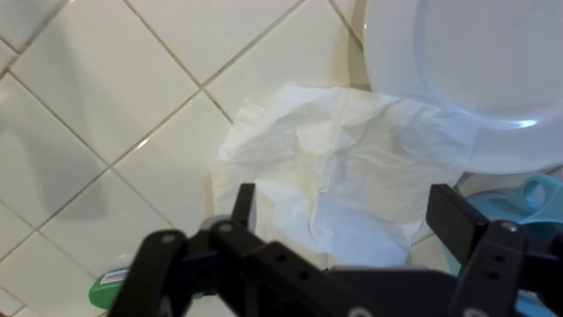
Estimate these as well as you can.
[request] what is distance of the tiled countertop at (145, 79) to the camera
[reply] 0.247 meters
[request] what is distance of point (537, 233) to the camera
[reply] 0.225 meters
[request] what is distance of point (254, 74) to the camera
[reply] 0.242 meters
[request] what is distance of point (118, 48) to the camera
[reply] 0.239 meters
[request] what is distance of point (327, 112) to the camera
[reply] 0.249 meters
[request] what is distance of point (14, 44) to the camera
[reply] 0.241 meters
